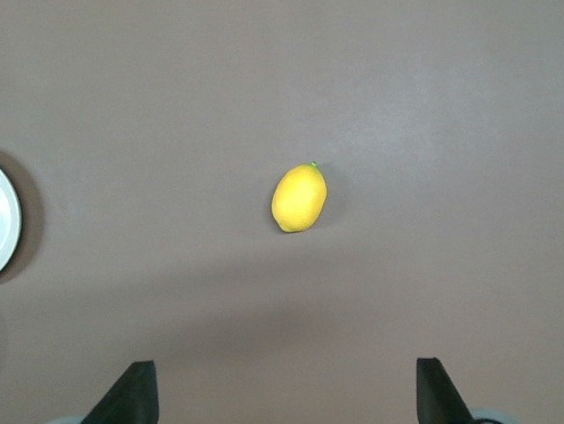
Question: Give me the range from the camera to the point at 555,197. Answer in centimeters. Return JSON.
Answer: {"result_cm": 55.0}

Question: what is distance between the point at 357,61 and the point at 147,398
Answer in centimeters. Return JSON.
Answer: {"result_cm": 51.2}

Question: Checking: how far is the point at 147,398 from my camera right now? Answer in centimeters. Return JSON.
Answer: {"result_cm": 14.7}

Question: How far away does the point at 363,140 sit from the point where this was shot? Answer in centimeters. Return JSON.
Answer: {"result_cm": 57.2}

